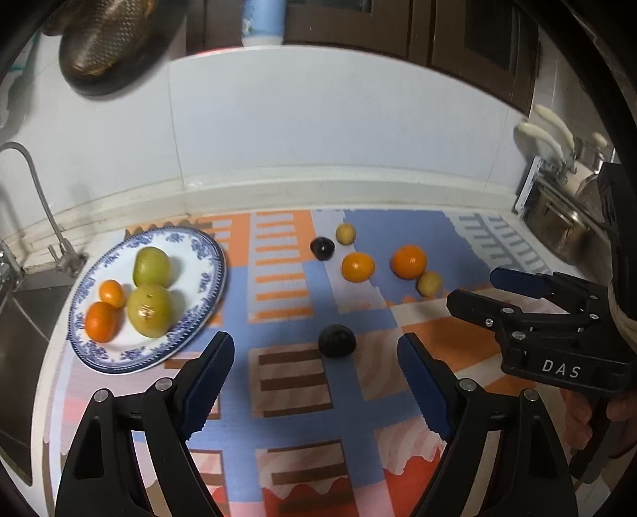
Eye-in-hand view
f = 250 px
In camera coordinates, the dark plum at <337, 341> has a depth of 0.185 meters.
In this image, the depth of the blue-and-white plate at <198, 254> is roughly 0.270 meters.
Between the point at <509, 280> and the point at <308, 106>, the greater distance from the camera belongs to the point at <308, 106>.
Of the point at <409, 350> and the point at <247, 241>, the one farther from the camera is the point at <247, 241>.
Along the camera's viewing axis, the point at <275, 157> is 0.332 meters out.
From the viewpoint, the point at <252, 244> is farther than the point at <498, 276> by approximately 0.132 meters.
